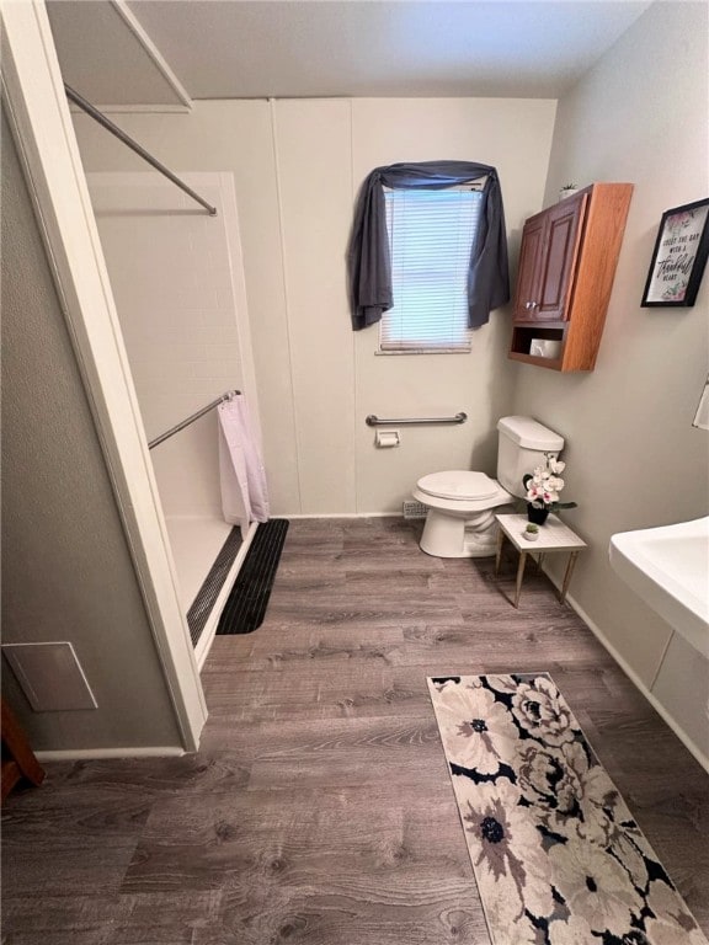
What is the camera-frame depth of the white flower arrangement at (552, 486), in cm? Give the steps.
Opposite edges: (549, 454), (565, 509)
Actual size parallel to the image plane ≈ 27.1 cm
Size in pixels = √((565 - 549)² + (509 - 454)²) = 57 px
Focal length ≈ 360 px
Distance = focal length · actual size / size in pixels = 360 · 27.1 / 57 = 171.2 cm
